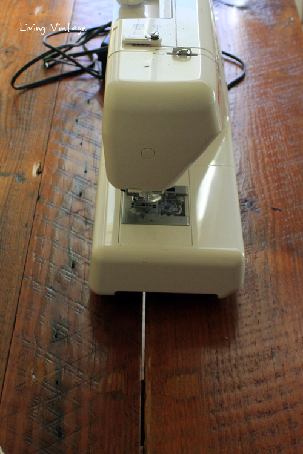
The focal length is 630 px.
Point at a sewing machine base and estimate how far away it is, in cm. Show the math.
Position in the image: (174, 244)
Opposite edges: (89, 281), (238, 202)
Span in the image = √((238 − 89)² + (281 − 202)²) = 169 px
True span ≈ 20.5 cm
Depth = focal length × true span ÷ span in the image = 630 × 20.5 ÷ 169 = 76.4 cm
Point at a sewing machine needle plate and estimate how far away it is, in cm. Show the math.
Position in the image: (157, 209)
Opposite edges: (121, 213), (188, 205)
Span in the image = √((188 − 121)² + (213 − 205)²) = 67 px
True span ≈ 8.3 cm
Depth = focal length × true span ÷ span in the image = 630 × 8.3 ÷ 67 = 78.0 cm
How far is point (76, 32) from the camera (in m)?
1.09
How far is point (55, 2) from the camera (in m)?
1.14
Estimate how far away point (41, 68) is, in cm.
104.7
